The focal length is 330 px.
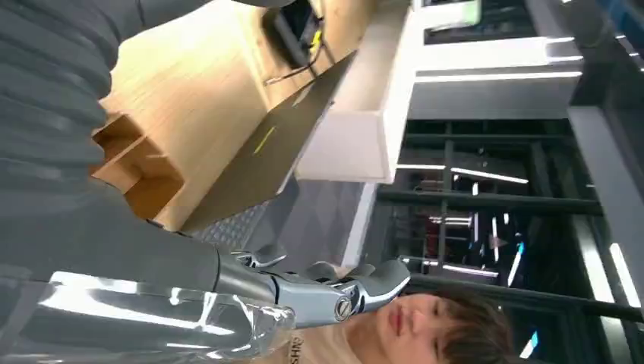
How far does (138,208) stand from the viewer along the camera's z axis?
31.3 cm

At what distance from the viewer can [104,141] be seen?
31.5 centimetres
